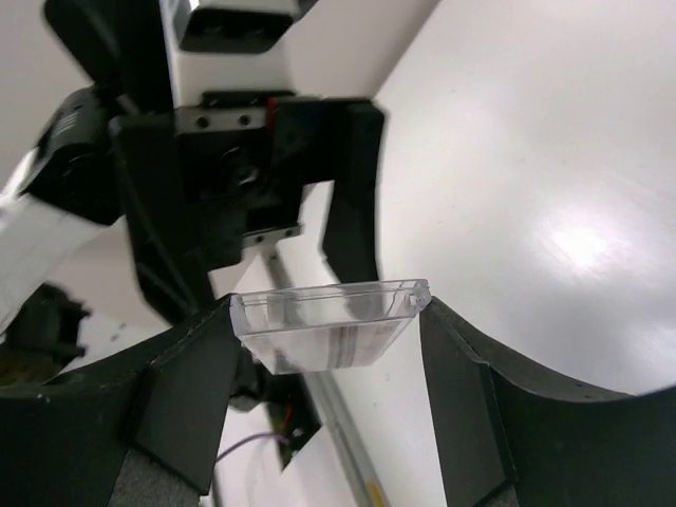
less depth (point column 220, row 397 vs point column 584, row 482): Point column 584, row 482.
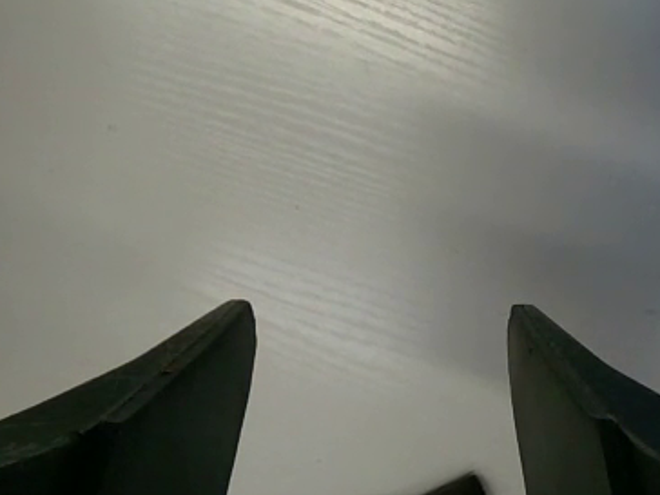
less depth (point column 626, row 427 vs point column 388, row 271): Point column 626, row 427.
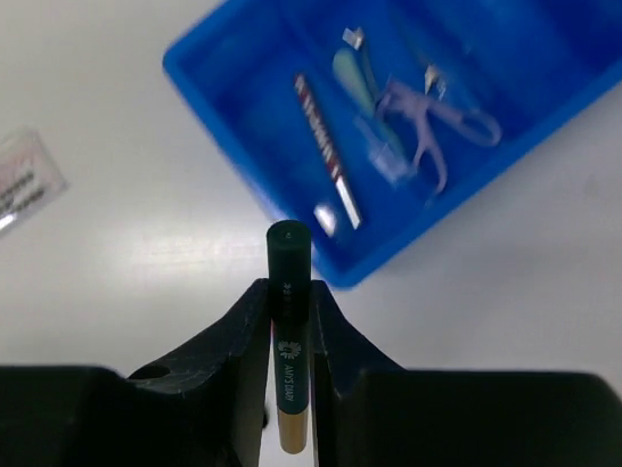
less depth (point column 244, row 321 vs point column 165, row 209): Point column 244, row 321.
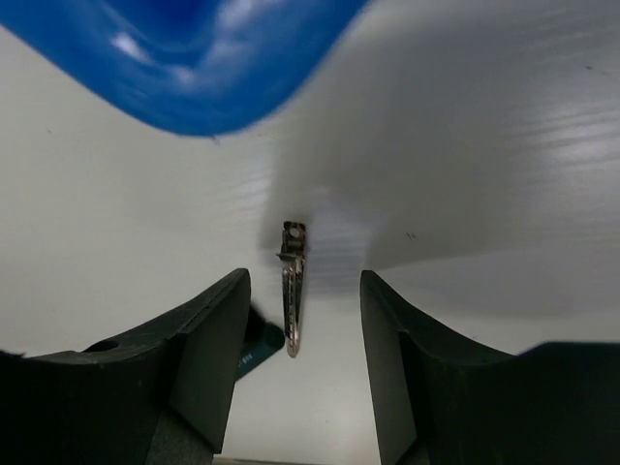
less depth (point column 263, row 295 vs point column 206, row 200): Point column 206, row 200.
